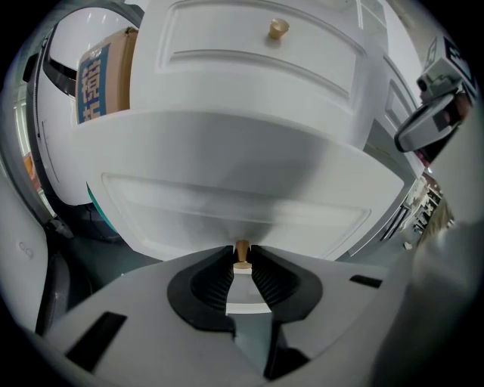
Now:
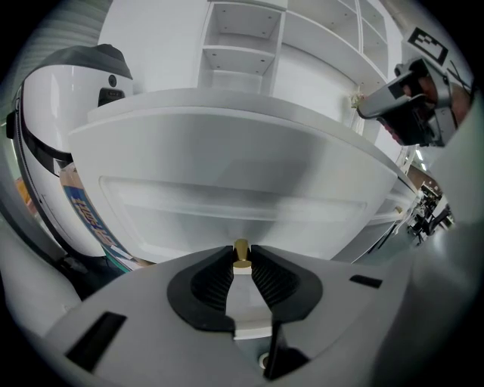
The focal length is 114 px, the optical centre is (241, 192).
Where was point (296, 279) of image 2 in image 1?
on the gripper
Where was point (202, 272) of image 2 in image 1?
on the gripper
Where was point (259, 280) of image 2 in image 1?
on the gripper
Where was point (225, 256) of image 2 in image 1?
on the gripper
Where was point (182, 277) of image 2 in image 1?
on the gripper
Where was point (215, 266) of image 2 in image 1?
on the gripper
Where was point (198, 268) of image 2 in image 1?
on the gripper
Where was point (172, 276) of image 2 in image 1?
on the gripper
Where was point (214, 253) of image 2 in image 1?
on the gripper
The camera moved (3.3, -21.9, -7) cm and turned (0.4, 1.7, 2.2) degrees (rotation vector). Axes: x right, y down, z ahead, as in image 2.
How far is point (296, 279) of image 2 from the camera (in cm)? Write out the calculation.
Same point in image 1: it moves with the camera, so can't triangulate
Estimated depth: about 5.5 cm
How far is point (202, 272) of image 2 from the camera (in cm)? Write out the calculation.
Same point in image 1: it moves with the camera, so can't triangulate
Estimated depth: about 6.4 cm
